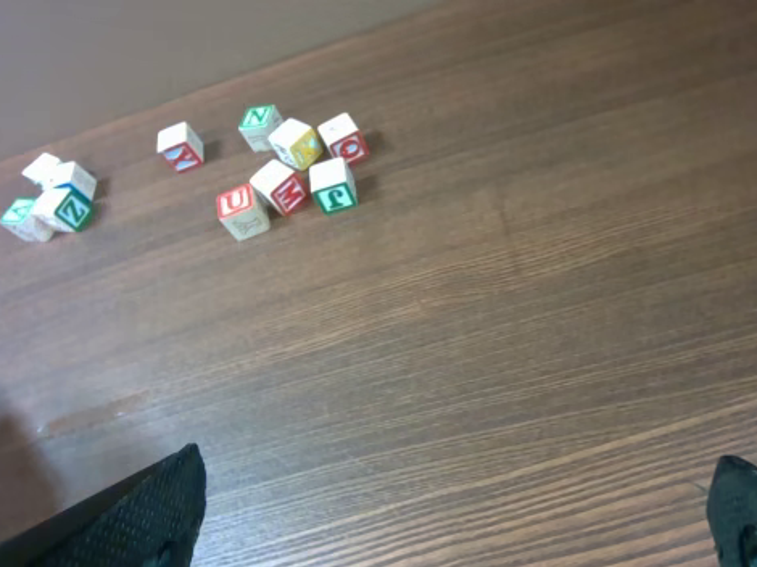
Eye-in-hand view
What's the teal-printed wooden letter cube located at (330, 177)'s width?
It's about 34 millimetres across.

Camera-to-teal-printed wooden letter cube located at (330, 177) range?
Roughly 425 millimetres from the viewpoint.

